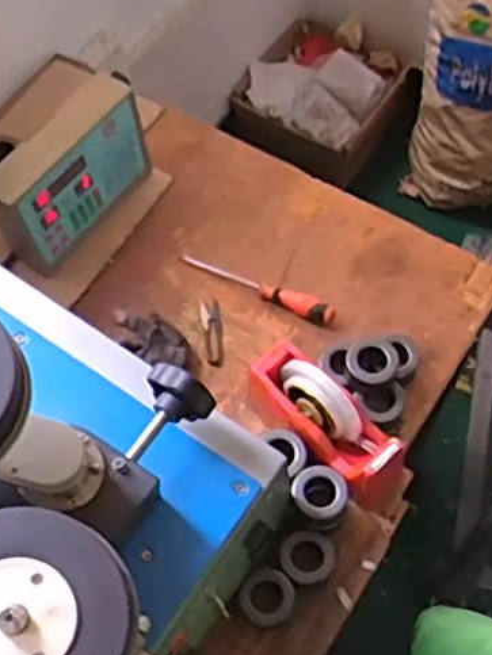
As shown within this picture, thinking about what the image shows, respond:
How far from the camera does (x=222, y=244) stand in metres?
1.06

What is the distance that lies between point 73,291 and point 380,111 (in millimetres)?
993

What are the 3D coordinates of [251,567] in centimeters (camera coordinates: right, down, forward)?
(0.6, 25.1, 79.2)

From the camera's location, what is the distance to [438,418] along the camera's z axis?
5.072ft

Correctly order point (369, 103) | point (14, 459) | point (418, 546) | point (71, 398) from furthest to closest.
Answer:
1. point (369, 103)
2. point (418, 546)
3. point (71, 398)
4. point (14, 459)

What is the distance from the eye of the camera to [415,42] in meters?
1.77

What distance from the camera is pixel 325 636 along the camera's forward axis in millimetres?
824

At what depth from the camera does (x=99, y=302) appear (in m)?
1.04

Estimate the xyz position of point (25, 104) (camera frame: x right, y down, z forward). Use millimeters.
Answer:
(-326, -326, 1192)

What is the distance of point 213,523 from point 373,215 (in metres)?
0.55

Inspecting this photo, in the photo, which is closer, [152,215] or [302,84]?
[152,215]

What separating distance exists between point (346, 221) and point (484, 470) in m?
0.49

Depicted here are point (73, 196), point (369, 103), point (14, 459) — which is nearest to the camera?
point (14, 459)

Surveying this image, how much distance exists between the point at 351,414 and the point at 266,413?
0.429 ft

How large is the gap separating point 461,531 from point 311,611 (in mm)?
545

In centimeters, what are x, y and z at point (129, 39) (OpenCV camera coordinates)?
(-20.2, -49.6, 141.2)

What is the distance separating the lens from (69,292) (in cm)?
102.8

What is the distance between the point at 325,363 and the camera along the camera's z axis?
0.96 metres

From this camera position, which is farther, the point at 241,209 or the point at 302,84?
the point at 302,84

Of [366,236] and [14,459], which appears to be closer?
[14,459]

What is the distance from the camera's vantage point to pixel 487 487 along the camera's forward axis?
1.26 m

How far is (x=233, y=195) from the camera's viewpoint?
108.4 cm

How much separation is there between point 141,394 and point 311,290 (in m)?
0.37
